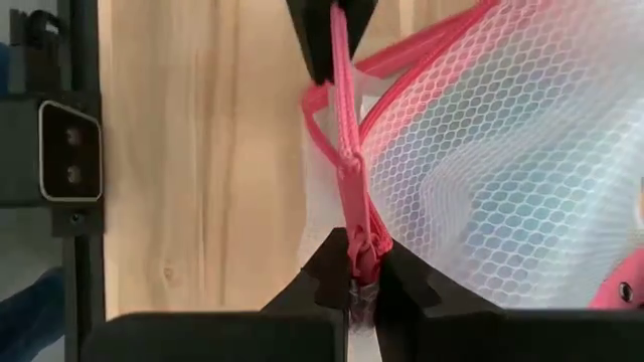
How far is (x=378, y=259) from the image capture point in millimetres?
82

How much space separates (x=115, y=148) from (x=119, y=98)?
1.14 inches

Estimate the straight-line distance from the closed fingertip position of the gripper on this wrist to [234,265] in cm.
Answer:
11.1

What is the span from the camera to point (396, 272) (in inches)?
2.85

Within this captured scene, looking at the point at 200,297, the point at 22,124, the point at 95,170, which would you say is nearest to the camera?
the point at 22,124

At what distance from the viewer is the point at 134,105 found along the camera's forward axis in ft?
0.61

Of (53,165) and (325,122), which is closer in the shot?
(53,165)

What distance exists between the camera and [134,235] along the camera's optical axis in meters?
0.18

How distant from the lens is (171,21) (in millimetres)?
191

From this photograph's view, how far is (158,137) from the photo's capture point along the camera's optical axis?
0.19 meters

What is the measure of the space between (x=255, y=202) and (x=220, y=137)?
0.145 ft

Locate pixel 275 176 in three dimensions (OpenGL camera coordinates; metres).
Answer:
(-0.030, 0.004, -0.200)

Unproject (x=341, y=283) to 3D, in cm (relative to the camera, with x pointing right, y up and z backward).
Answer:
(0.4, -2.1, -6.8)

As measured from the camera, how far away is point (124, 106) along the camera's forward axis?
18.5 cm

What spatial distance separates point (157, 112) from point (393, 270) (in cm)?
17.2

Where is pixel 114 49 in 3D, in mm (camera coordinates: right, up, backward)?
(-120, 77, -185)

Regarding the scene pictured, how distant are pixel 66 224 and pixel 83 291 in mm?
38

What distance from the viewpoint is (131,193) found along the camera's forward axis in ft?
0.61

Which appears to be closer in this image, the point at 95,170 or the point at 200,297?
the point at 95,170

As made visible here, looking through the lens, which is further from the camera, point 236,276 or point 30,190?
point 236,276

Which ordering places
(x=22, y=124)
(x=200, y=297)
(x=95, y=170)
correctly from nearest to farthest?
(x=22, y=124) → (x=95, y=170) → (x=200, y=297)

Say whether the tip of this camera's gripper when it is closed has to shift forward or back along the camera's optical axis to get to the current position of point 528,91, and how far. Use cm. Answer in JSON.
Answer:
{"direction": "forward", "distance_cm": 3.4}

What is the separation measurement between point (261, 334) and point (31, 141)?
14.9 centimetres

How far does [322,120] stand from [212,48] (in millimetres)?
79

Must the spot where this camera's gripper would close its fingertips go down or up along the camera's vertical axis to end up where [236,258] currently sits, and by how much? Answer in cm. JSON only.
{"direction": "down", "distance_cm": 2.7}

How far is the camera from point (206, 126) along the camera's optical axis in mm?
193

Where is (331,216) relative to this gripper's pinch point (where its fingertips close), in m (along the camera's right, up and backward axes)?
(-0.006, -0.001, -0.087)
